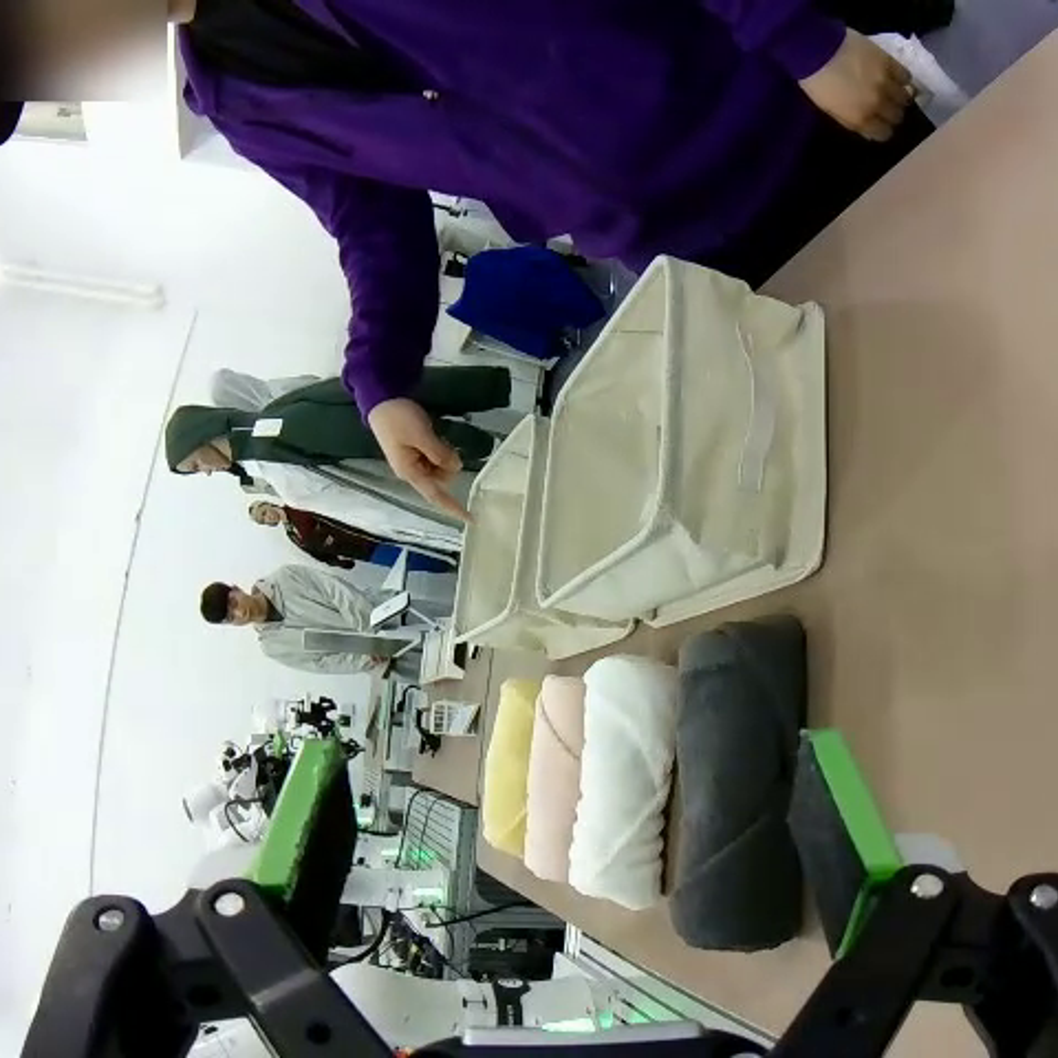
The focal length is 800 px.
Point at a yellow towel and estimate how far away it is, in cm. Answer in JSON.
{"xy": [505, 761], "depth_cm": 94.9}
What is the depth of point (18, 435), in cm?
479.0
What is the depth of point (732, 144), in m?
0.609
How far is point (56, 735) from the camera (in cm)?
446.3
